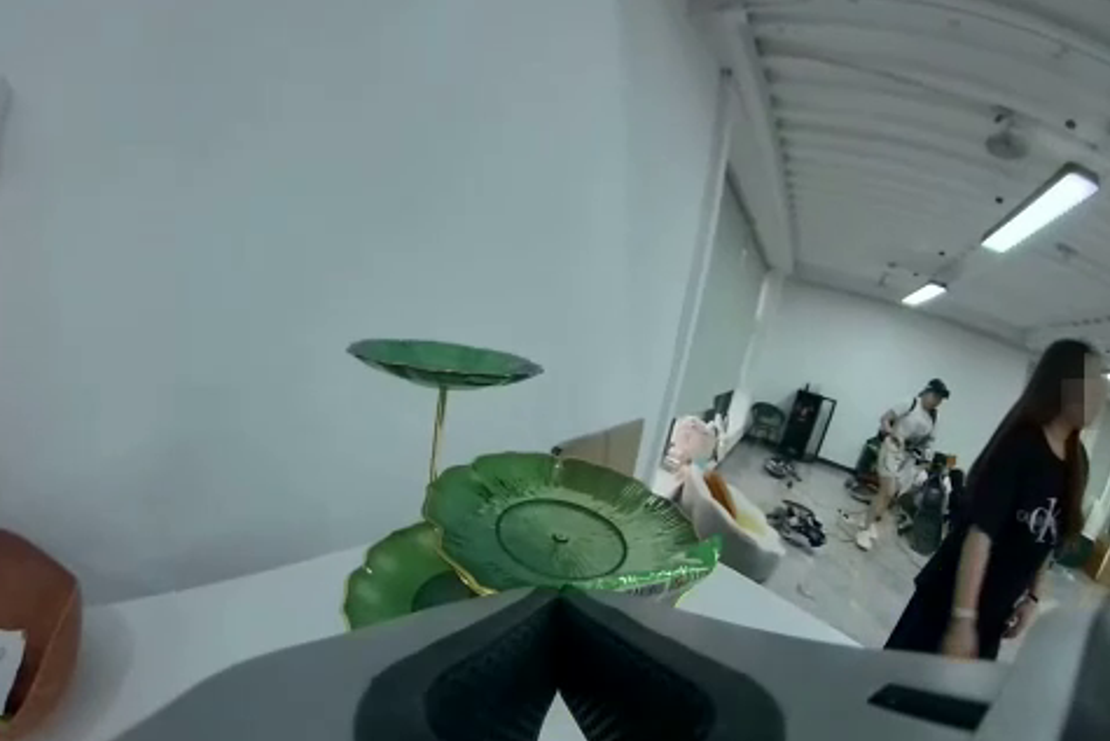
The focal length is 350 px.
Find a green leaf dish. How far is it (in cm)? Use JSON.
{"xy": [426, 356], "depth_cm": 35.0}
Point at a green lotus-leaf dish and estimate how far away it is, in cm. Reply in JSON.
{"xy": [515, 517], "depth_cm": 27.5}
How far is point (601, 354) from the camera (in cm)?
104.1
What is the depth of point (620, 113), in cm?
74.8
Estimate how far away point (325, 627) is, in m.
0.288
